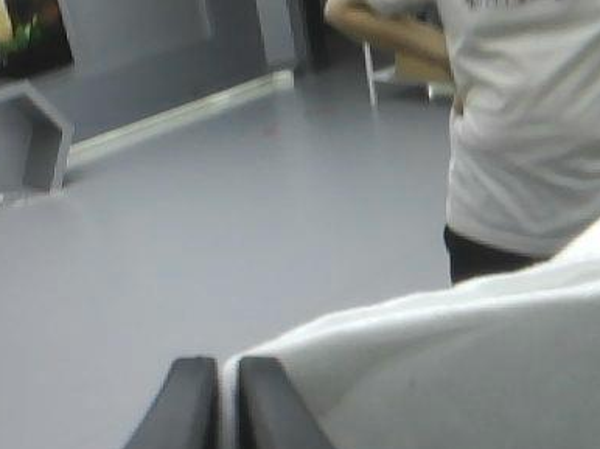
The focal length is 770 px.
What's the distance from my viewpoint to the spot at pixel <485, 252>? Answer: I'd estimate 134.5 cm.
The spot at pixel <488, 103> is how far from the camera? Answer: 118.5 cm or so.
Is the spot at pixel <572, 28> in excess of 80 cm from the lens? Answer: yes
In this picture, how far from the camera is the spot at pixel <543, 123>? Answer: 114.6 cm, roughly.
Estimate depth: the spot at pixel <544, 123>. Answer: About 114.4 cm from the camera.
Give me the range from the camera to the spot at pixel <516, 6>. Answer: Close to 108.9 cm.
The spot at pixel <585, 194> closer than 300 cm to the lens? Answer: yes
